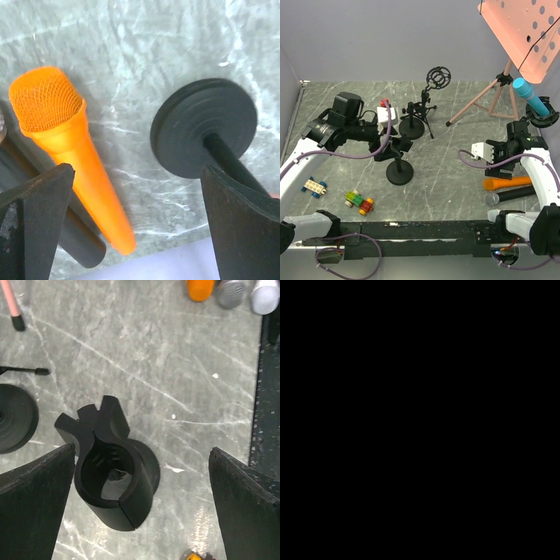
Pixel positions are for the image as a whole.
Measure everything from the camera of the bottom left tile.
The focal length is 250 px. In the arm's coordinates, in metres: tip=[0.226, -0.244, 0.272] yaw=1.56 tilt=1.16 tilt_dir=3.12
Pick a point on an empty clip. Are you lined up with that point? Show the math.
Empty clip: at (107, 472)
Where the gripper would land if lowered straight down: (142, 454)
Gap right in the picture ≈ -0.026 m
Gap up in the picture ≈ -0.009 m
Picture right, in the arm's axes = (cos(yaw), sin(yaw)) = (cos(1.56), sin(1.56)) = (0.011, 1.000)
Picture up, in the arm's axes = (-sin(yaw), cos(yaw)) = (-1.000, 0.011)
Move = gap right * picture right + gap up * picture up = -0.026 * (0.011, 1.000) + (-0.009) * (-1.000, 0.011) = (0.009, -0.026) m
Target = tip + move = (0.226, -0.244) + (0.009, -0.026) = (0.235, -0.270) m
Distance to move = sqrt(0.009^2 + (-0.026)^2) = 0.028 m
Lined up (within 0.02 m)? 0.028 >= 0.02, so no
